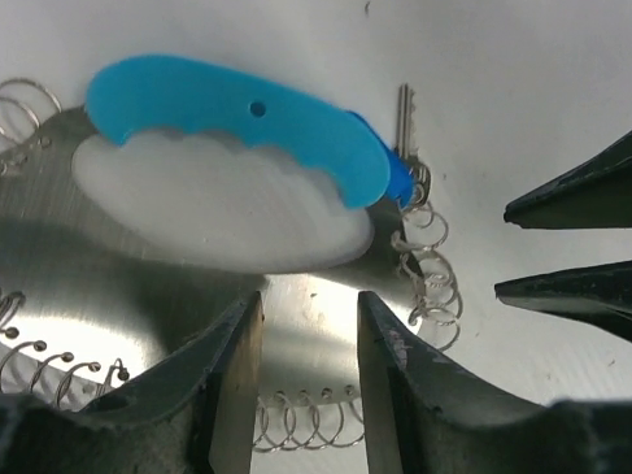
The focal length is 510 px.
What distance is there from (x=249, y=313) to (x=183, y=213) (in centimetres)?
7.3

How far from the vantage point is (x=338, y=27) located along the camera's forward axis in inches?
8.16

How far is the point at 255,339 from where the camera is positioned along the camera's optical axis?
0.424 ft

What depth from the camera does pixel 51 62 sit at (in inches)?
6.81

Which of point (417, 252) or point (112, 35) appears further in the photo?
point (417, 252)

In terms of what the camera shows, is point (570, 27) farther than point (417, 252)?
Yes

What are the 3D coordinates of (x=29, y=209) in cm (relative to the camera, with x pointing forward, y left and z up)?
(16.9, 9.6, 0.9)

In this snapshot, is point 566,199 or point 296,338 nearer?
point 566,199

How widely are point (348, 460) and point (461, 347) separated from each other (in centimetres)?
6.7

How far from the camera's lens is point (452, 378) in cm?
8.4

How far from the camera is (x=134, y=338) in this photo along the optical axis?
0.178 metres

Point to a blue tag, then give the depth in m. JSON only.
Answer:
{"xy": [399, 179], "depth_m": 0.208}

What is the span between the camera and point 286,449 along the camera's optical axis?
193mm

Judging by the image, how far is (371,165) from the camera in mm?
201

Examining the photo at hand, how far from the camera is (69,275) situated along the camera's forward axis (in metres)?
0.172

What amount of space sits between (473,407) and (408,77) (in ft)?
0.571

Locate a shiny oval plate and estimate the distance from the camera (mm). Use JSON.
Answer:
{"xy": [87, 264], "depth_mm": 174}

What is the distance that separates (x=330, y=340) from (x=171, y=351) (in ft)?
0.198

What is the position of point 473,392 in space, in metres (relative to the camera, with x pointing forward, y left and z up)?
(0.077, -0.024, -0.024)
